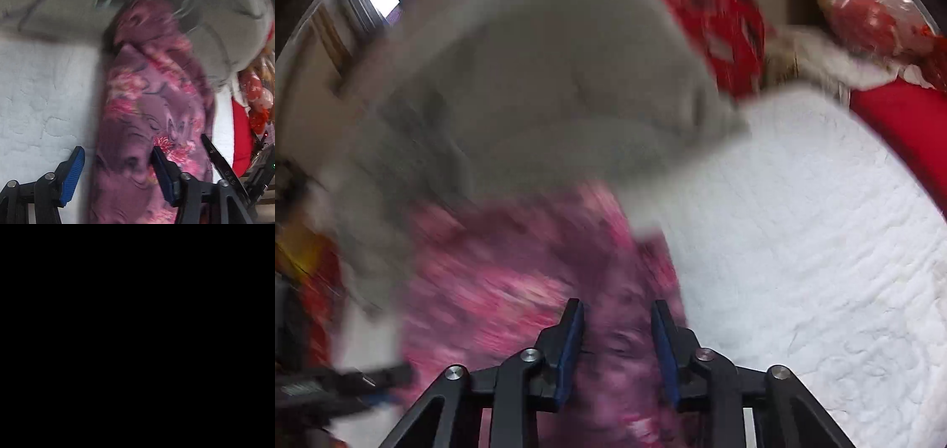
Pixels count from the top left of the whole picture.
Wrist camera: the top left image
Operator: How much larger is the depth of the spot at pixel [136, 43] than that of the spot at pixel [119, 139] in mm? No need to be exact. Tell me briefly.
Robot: My estimate is 29 mm.
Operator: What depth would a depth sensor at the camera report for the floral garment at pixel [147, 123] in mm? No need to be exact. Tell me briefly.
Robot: Its depth is about 110 mm.
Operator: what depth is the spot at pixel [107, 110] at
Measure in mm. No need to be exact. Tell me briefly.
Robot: It's 108 mm away.
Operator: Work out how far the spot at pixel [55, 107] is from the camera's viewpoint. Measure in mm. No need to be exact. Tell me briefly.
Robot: Looks like 103 mm.
